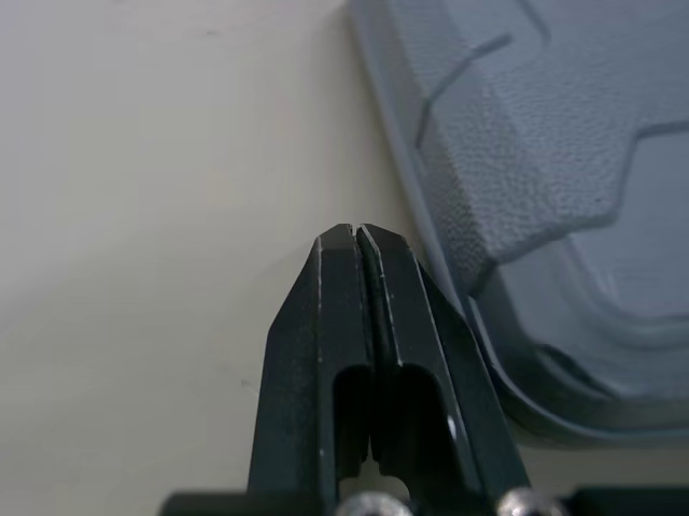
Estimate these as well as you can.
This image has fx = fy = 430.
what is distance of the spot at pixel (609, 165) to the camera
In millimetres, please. 67mm
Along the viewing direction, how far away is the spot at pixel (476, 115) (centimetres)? 7.5cm
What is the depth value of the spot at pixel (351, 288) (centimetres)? 6.6cm
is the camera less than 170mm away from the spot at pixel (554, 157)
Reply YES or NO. YES
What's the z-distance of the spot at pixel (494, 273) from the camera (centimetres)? 6.5cm
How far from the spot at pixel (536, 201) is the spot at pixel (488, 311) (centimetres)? 1.9cm
